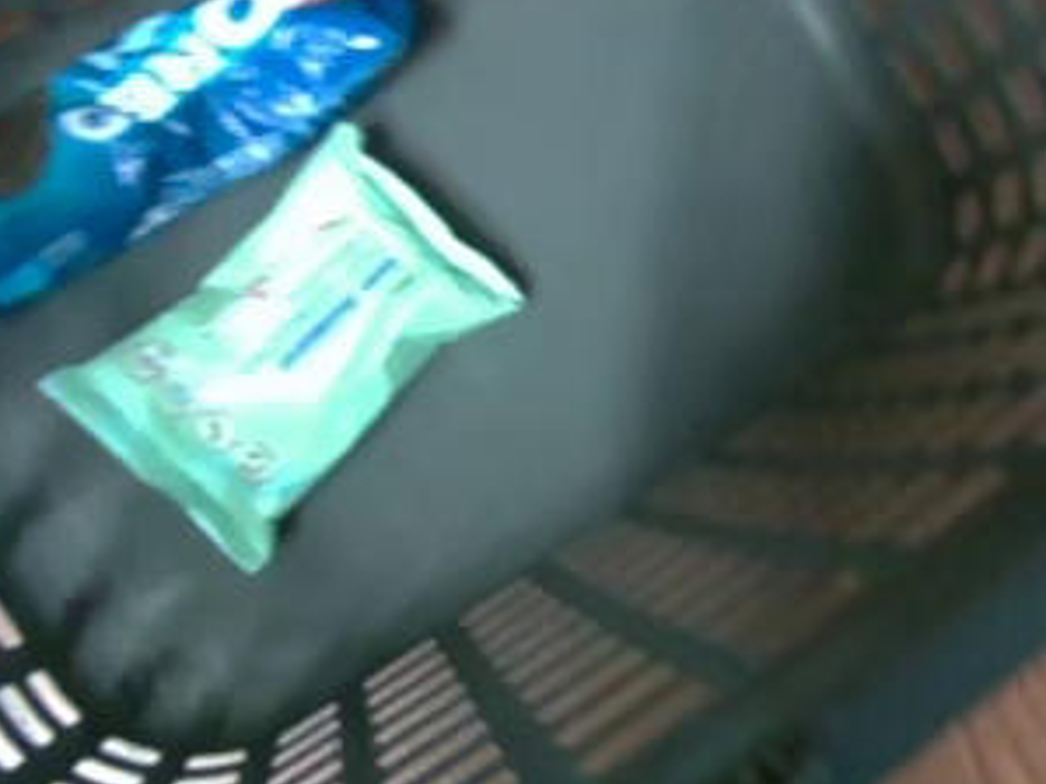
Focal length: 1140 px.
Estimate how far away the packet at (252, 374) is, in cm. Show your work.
True span ≈ 12.4 cm
Opposite edges: (145, 482), (422, 205)
Apparent span = sqrt((422 - 145)^2 + (482 - 205)^2) = 392 px
Depth = focal length * true span / apparent span = 1140 * 12.4 / 392 = 36.1 cm
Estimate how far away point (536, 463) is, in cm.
40.0
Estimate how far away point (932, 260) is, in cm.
43.7
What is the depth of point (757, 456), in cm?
35.9
